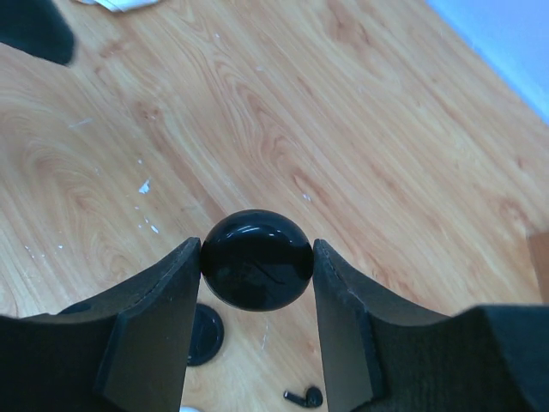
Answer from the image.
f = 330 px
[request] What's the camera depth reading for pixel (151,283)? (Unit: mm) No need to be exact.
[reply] 93 mm.
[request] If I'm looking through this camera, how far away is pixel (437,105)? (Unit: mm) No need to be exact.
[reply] 425 mm.
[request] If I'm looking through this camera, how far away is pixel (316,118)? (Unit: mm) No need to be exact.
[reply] 381 mm.
